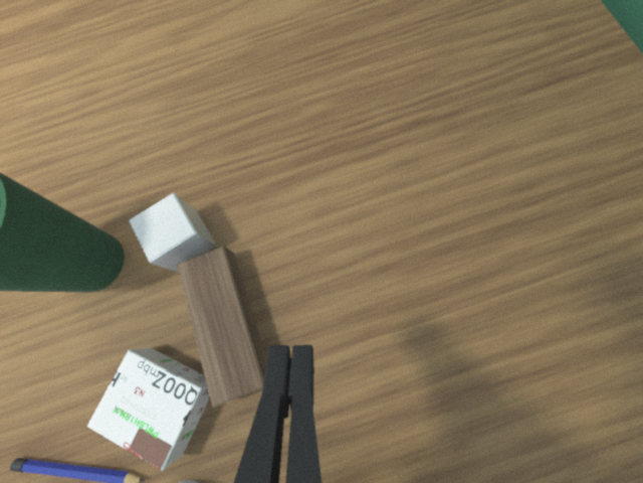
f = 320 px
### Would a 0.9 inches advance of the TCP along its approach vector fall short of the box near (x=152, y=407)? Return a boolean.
true

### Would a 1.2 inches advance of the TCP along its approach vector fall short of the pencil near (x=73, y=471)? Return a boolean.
false

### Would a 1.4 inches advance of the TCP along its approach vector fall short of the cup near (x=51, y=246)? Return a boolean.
true

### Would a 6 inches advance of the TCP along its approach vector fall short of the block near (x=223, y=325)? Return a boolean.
false

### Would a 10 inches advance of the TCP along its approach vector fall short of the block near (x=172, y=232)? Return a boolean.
false

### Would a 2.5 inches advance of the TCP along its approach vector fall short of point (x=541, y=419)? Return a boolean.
false

